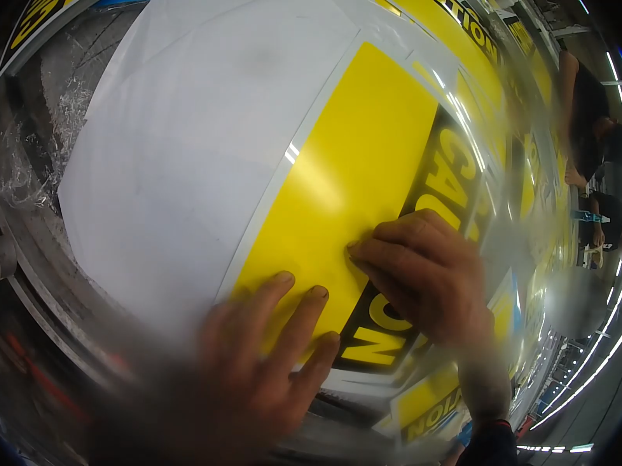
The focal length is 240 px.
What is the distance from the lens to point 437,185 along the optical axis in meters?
0.233

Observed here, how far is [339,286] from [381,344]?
3.90 inches

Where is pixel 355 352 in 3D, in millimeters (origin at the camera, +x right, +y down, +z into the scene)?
(49, 127, 229)

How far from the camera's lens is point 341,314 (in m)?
0.216

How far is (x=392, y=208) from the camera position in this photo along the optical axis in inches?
8.58

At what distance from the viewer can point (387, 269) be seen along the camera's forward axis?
16.5 cm

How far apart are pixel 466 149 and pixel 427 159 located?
8.6cm

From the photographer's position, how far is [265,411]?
0.395ft

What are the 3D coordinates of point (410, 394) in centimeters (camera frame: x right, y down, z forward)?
(15.1, 23.8, 27.3)

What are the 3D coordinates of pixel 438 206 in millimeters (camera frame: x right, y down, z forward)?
(142, -29, 238)

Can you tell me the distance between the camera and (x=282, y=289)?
0.574 feet

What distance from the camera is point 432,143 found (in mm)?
224

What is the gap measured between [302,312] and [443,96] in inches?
11.27

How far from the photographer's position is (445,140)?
0.756 feet

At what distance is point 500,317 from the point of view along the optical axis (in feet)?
1.057
